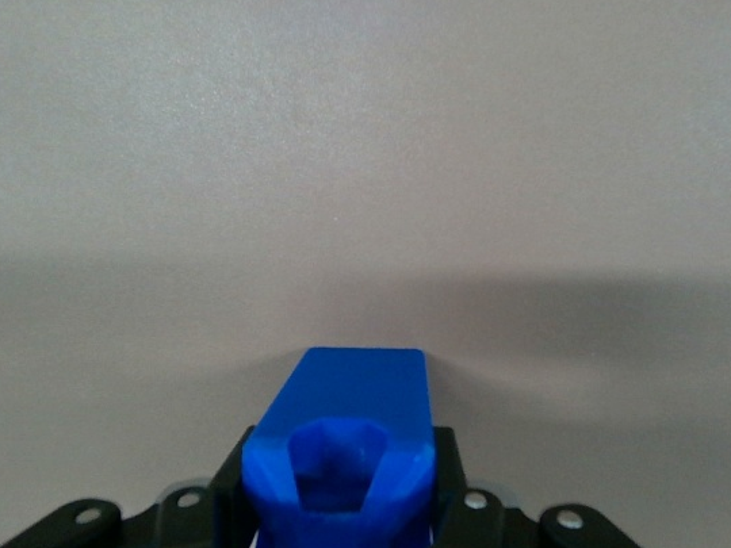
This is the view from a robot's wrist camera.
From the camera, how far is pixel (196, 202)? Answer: Close to 20.2 cm.
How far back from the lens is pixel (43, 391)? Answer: I'd estimate 22.0 cm.
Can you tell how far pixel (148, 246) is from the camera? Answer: Approximately 20.7 cm.
